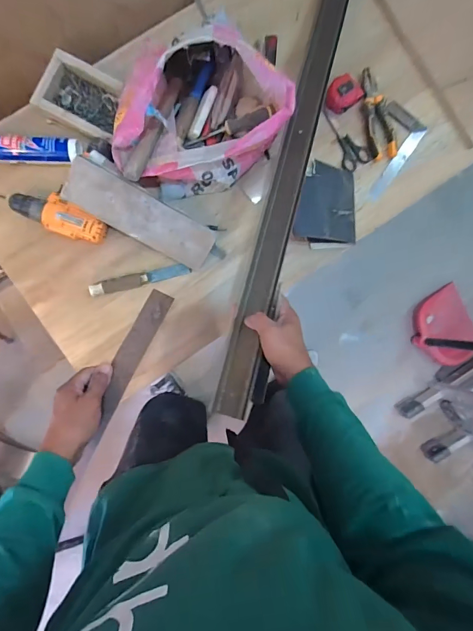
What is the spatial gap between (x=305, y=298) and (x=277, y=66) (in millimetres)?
800

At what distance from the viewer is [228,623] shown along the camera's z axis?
21.4cm

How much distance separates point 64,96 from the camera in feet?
2.396

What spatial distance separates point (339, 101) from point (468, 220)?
974 millimetres

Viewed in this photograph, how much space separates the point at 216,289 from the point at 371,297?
810 mm

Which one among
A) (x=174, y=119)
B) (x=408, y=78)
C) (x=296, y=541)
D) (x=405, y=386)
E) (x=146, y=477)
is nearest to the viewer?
(x=296, y=541)

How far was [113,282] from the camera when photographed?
2.441 feet

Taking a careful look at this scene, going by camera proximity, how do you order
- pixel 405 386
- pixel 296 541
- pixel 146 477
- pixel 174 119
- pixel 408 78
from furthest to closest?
1. pixel 405 386
2. pixel 408 78
3. pixel 174 119
4. pixel 146 477
5. pixel 296 541

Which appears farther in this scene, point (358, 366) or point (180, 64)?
point (358, 366)

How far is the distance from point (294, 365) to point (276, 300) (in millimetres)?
109

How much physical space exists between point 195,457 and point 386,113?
2.527 ft

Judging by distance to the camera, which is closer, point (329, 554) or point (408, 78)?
point (329, 554)

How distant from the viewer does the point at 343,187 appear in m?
0.761

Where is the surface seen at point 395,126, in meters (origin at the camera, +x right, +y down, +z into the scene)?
(0.338, -0.401, 0.780)

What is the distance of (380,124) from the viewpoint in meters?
0.770

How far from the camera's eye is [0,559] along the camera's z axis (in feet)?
1.225

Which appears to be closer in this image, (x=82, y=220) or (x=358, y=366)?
(x=82, y=220)

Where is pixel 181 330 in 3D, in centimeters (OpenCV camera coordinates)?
(-12.1, 3.3, 80.5)

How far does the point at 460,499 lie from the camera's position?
1396mm

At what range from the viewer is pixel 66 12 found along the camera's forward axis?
0.700 meters

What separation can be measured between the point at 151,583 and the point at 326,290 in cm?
123.3

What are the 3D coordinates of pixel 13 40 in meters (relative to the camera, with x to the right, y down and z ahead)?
(-0.410, -0.506, 0.674)

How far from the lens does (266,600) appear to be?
0.227 metres
